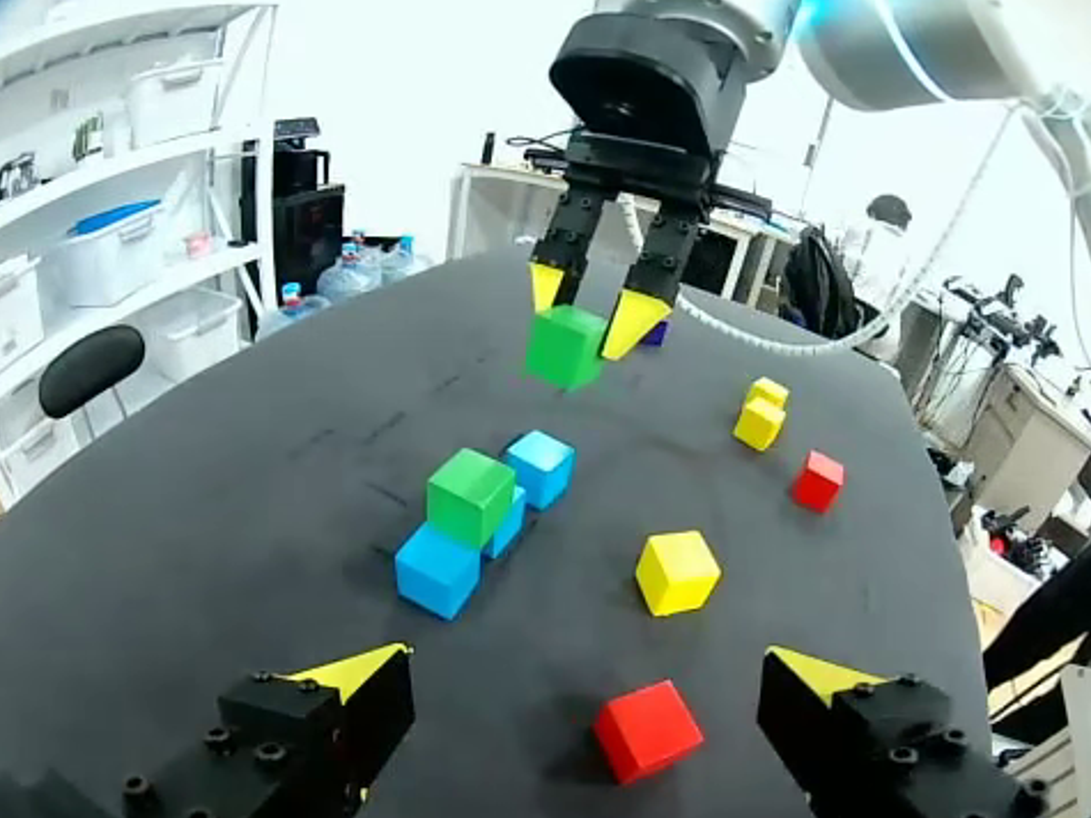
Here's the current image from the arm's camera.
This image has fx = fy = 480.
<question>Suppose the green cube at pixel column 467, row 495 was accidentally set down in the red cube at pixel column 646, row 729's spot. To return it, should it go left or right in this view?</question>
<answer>left</answer>
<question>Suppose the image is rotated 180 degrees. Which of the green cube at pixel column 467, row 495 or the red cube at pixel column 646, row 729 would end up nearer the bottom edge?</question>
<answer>the green cube</answer>
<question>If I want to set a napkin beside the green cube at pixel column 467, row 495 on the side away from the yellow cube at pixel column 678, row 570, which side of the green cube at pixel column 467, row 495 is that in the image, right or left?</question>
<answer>left</answer>
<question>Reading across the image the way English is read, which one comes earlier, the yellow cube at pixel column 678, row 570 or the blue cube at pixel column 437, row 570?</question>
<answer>the blue cube</answer>
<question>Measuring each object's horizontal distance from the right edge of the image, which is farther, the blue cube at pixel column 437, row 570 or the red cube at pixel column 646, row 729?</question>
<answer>the blue cube</answer>
